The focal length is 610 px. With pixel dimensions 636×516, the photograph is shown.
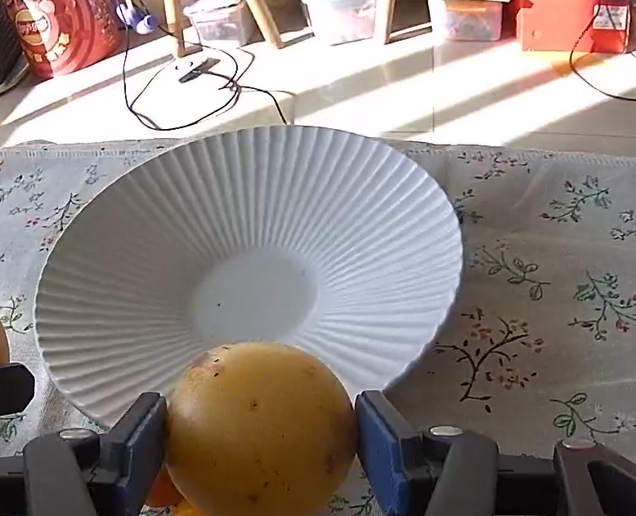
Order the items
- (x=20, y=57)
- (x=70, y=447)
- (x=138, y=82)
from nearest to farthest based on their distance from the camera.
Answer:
(x=70, y=447), (x=138, y=82), (x=20, y=57)

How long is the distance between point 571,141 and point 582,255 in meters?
0.639

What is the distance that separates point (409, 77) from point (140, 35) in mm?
672

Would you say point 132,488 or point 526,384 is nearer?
point 132,488

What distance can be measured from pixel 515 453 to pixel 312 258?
0.465ft

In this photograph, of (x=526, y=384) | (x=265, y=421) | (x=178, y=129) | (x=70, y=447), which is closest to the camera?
(x=70, y=447)

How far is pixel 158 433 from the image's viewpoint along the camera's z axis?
11.9cm

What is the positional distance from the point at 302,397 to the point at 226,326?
168 mm

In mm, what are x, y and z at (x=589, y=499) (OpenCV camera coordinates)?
(38, 32, 72)

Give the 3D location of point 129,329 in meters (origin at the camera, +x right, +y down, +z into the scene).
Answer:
(-0.089, 0.034, 0.278)

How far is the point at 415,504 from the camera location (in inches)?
3.74

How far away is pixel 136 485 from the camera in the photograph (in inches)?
3.90

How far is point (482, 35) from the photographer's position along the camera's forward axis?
109.5cm

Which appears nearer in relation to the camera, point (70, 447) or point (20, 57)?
point (70, 447)

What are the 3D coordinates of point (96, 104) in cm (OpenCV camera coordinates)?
(-44.2, -31.2, 114.3)

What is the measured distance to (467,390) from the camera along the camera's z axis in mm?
250

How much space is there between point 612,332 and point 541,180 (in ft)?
0.370

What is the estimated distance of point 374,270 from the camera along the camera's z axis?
28.6 cm

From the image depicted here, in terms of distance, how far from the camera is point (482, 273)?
0.294m

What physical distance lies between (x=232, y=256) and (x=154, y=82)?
0.949 meters

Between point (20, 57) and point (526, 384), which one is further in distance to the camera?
point (20, 57)

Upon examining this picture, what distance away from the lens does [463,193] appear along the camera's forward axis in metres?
0.334

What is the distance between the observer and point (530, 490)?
87 mm
